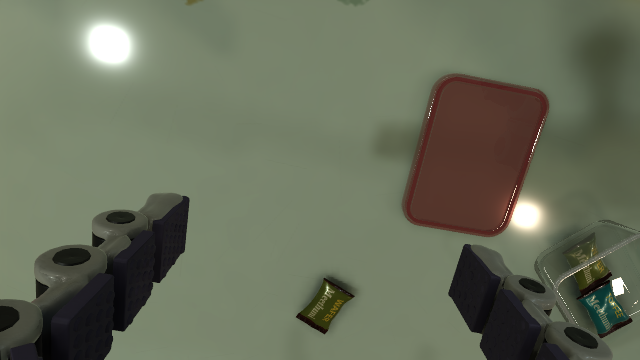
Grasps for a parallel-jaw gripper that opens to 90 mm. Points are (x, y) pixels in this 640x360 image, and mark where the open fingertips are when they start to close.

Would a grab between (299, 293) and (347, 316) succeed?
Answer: Yes

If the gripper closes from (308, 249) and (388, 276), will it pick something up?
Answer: No

